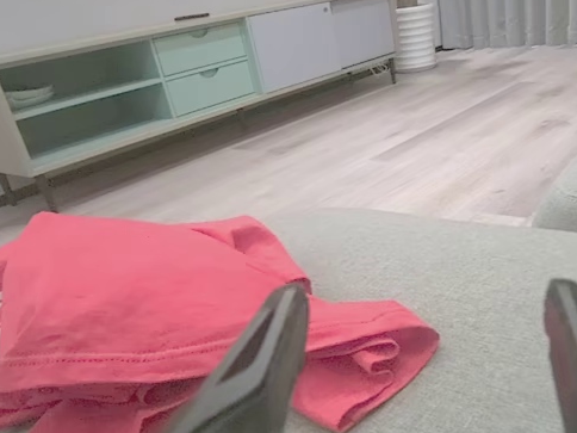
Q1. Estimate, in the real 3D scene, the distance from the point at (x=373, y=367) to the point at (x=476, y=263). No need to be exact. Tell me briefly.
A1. 15 cm

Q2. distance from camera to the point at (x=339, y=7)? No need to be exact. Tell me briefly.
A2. Looks like 294 cm.

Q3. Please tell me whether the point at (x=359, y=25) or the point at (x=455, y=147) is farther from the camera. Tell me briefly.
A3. My answer is the point at (x=359, y=25).

